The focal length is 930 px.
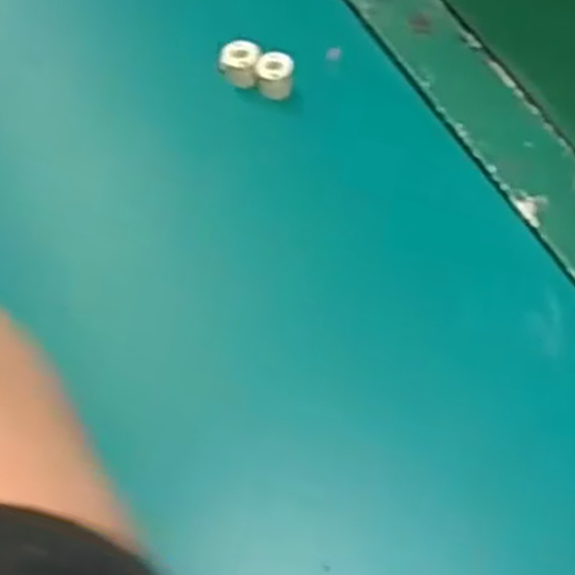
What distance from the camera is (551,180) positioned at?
501 millimetres

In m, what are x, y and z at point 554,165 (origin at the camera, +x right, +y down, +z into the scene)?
(0.146, -0.067, 0.507)

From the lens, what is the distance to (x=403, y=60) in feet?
1.82

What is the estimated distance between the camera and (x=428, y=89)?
0.54 meters

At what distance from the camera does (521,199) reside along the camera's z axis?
1.623 feet

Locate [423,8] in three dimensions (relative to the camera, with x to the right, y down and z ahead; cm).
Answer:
(8.4, -17.0, 57.9)

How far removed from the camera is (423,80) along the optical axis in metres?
0.55

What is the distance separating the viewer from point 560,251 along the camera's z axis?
475 millimetres

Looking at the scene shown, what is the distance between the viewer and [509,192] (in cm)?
49.8

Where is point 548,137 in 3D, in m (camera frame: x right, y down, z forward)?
(0.146, -0.083, 0.518)

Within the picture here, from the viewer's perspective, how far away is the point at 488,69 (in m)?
0.55

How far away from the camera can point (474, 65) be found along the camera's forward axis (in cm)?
55.2
